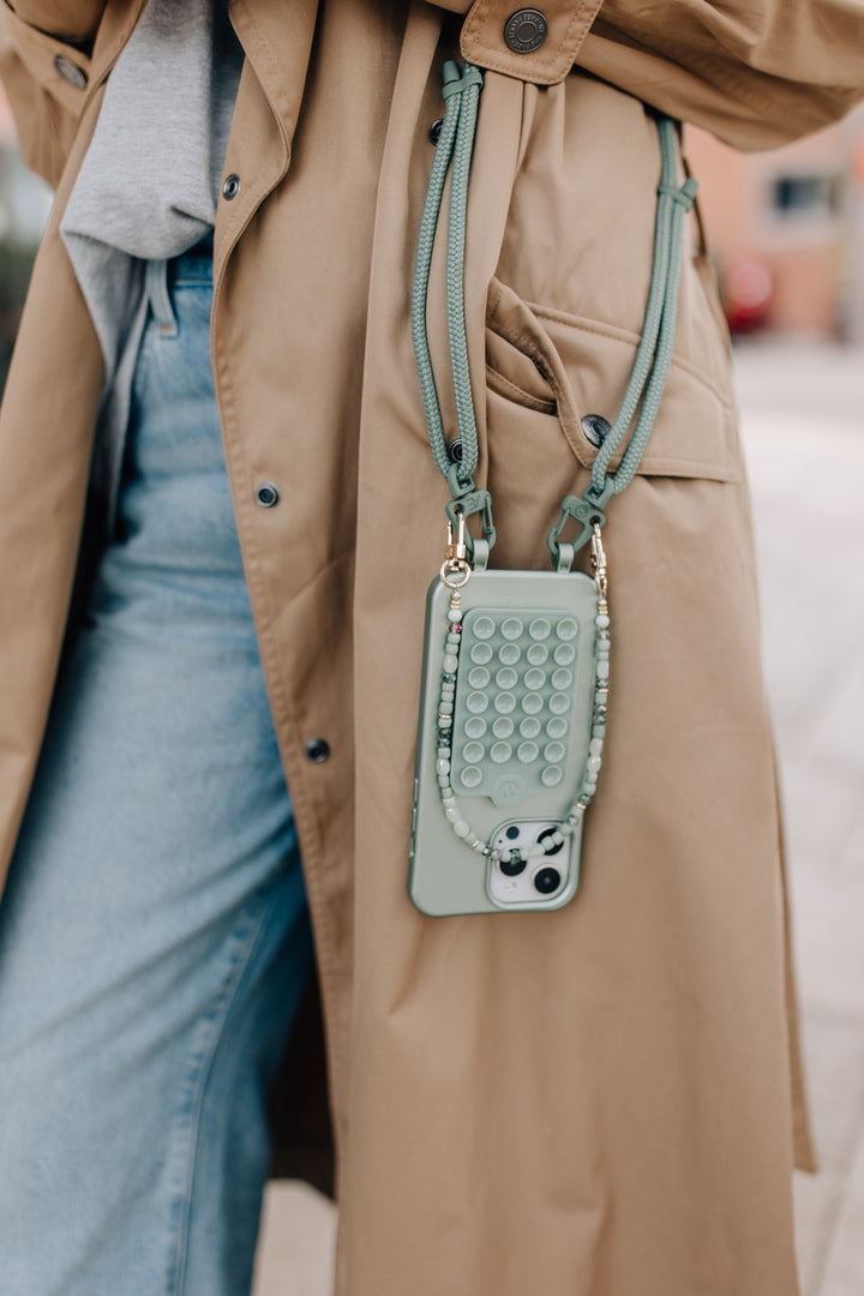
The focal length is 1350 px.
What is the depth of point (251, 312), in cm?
63.7
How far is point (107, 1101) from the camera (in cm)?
68.7
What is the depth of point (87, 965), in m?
0.69
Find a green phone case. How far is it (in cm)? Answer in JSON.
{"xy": [504, 733], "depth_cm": 62.3}
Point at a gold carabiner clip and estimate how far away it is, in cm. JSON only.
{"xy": [456, 557], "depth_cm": 59.9}
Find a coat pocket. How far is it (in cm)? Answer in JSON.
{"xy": [558, 403], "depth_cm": 60.6}
